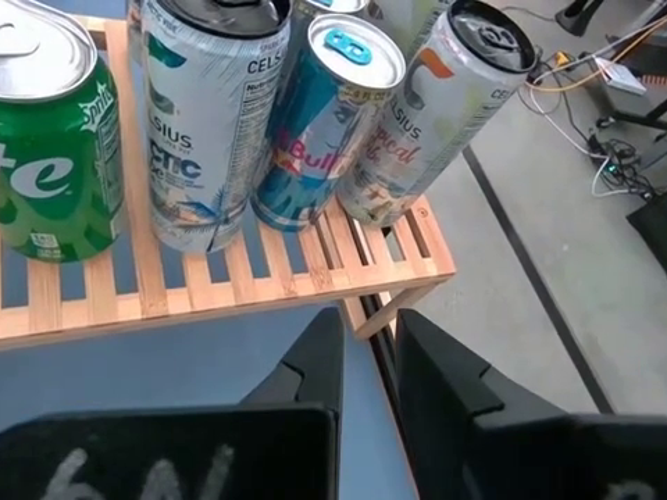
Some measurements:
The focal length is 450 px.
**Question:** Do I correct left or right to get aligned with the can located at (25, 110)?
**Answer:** left

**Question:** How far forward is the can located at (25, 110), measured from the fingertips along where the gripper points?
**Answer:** roughly 70 mm

